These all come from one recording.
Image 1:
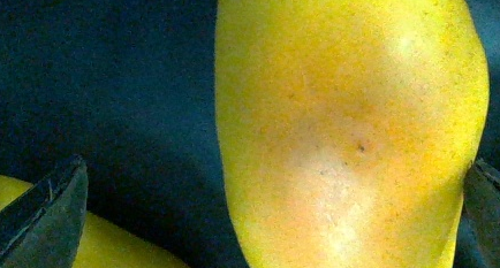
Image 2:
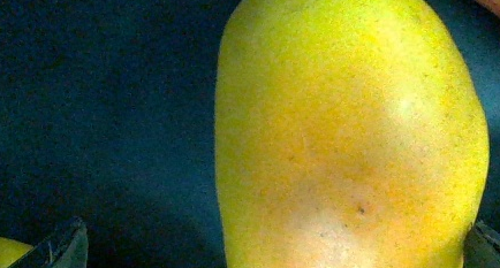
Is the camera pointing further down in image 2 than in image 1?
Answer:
No
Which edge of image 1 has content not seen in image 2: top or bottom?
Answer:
Bottom
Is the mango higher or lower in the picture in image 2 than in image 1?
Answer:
Lower
